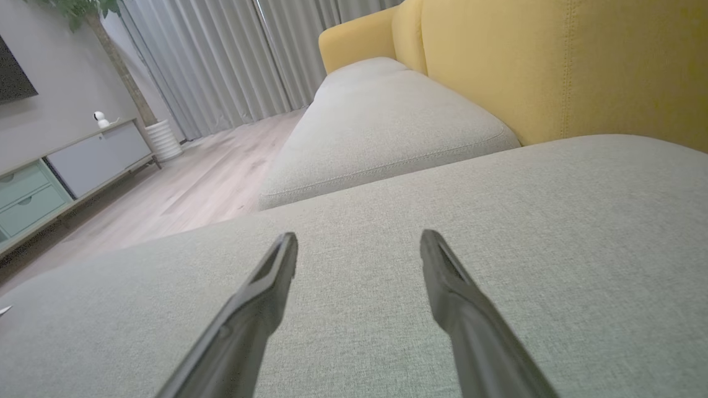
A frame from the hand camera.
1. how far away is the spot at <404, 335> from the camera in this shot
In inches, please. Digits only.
7.8
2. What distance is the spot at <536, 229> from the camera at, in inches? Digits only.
9.9
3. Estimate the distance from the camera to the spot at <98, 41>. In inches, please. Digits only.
112.2
